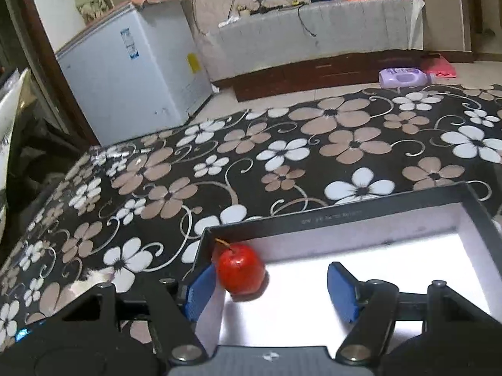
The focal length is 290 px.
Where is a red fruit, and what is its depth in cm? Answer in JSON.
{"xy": [241, 269], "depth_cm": 17.2}
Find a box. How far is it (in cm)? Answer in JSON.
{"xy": [350, 215], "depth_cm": 16.9}
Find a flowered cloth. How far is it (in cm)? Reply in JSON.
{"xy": [311, 145], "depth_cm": 30.6}
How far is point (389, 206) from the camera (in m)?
0.163
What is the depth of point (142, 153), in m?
0.423
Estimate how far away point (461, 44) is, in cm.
145.4
